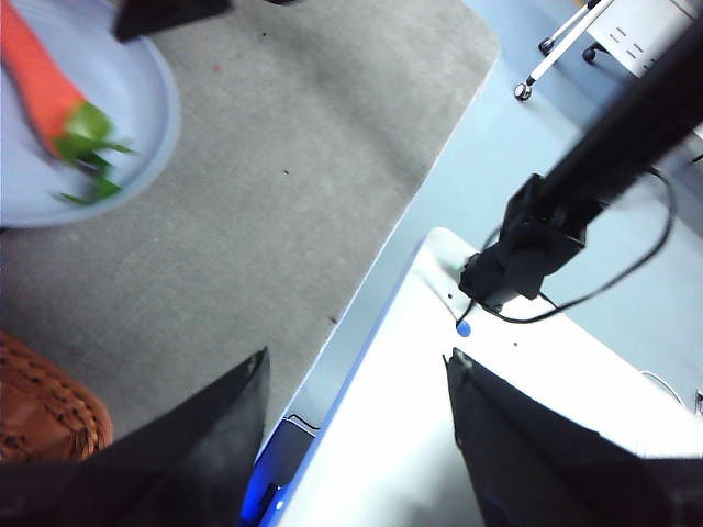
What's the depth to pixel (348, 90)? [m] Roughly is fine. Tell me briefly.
It's roughly 0.60 m from the lens.
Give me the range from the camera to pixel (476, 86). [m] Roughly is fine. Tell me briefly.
0.72 m or so.
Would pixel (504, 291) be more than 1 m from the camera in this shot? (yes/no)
No
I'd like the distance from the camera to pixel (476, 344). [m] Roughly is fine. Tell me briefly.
Its depth is about 0.51 m.
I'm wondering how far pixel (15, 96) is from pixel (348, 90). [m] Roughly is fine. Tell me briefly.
0.34 m or so.
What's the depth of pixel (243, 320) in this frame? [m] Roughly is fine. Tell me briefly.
Its depth is about 0.42 m.
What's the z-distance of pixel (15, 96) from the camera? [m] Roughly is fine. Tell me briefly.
Looks like 0.39 m.
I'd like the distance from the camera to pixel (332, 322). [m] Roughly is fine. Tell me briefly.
Estimated at 0.46 m.
